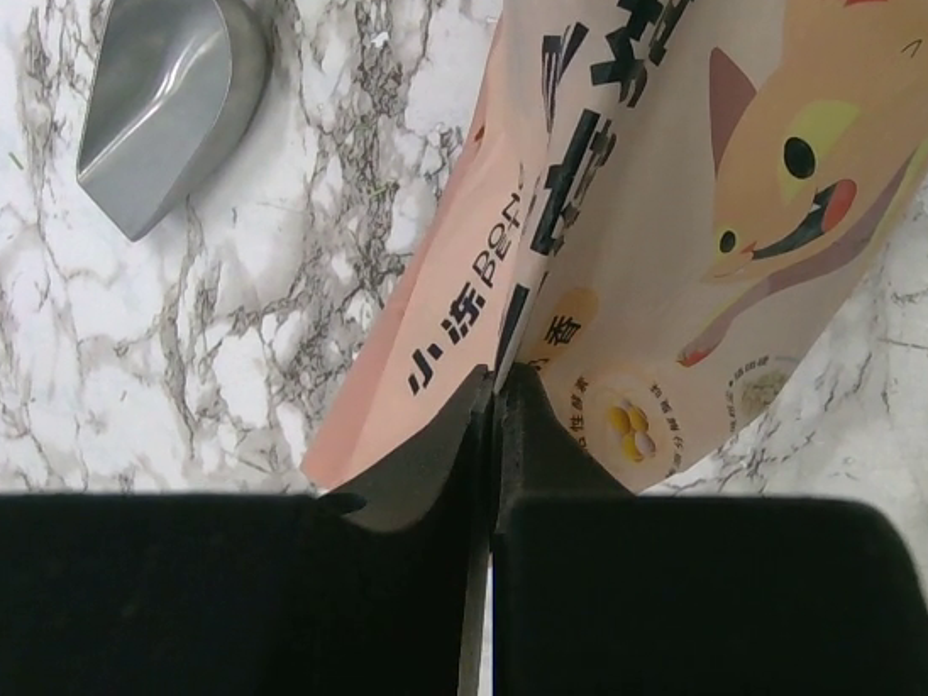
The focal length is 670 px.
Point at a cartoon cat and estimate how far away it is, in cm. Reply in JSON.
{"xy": [825, 149], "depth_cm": 15.7}
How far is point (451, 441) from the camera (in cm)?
9.7
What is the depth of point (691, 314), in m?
0.171
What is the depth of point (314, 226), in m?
0.339
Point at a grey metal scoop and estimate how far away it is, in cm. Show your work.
Position in the image: (182, 61)
Opposite edges: (104, 40), (266, 75)
Size in pixels = sqrt((266 - 104)^2 + (75 - 40)^2) = 166 px
Physical size ≈ 8.2 cm
Distance = focal length * physical size / size in pixels = 670 * 8.2 / 166 = 33.1 cm
